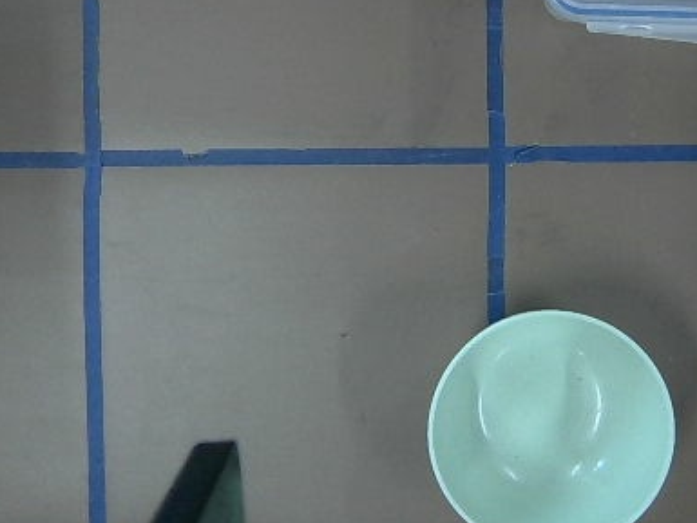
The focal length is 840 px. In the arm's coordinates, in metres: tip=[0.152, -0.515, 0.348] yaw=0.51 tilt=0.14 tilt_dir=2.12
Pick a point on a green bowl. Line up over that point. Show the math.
Green bowl: pixel (553, 415)
Spot straight below the gripper: (456, 264)
Gap right in the picture ≈ 0.054 m
Gap up in the picture ≈ -0.091 m
Picture right, in the arm's axes = (cos(yaw), sin(yaw)) = (cos(0.51), sin(0.51)) = (0.873, 0.488)
Picture up, in the arm's axes = (-sin(yaw), cos(yaw)) = (-0.488, 0.873)
Move = gap right · picture right + gap up · picture up = 0.054 · (0.873, 0.488) + (-0.091) · (-0.488, 0.873) = (0.092, -0.053) m
Goal = tip + move = (0.152, -0.515) + (0.092, -0.053) = (0.244, -0.568) m
Length of the move = √(0.092² + (-0.053)²) = 0.106 m
Already lined up (within 0.02 m)? 0.106 ≥ 0.02, so no
